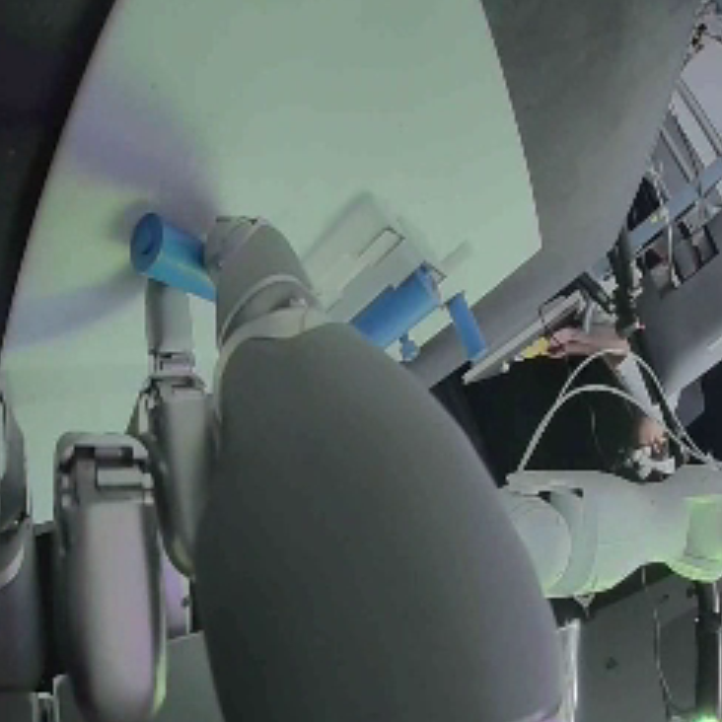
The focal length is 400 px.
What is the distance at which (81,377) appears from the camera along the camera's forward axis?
13.2cm

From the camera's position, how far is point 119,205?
0.088 meters

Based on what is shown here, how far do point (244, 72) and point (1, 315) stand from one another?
93 millimetres

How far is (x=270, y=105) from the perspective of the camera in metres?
0.094

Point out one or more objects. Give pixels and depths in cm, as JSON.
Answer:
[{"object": "peg", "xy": [173, 255], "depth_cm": 10.0}, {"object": "board", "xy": [312, 39], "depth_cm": 8.6}]

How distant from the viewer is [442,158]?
0.158 m

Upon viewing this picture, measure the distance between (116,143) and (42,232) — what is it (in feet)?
0.093

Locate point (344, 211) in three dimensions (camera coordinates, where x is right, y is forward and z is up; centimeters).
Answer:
(-0.5, 15.1, 4.6)

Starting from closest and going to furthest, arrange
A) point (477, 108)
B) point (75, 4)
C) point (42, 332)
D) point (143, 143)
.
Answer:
point (75, 4) < point (143, 143) < point (42, 332) < point (477, 108)

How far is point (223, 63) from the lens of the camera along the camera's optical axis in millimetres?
77

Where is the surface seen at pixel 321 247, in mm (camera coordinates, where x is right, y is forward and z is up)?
(-16, 162, 38)

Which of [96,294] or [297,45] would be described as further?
[96,294]

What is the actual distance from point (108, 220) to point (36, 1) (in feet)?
0.170

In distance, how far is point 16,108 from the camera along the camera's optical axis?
5.5 cm

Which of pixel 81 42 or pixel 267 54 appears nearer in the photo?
pixel 81 42

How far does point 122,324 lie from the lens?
4.92 inches

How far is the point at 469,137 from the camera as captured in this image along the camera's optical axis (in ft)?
0.514
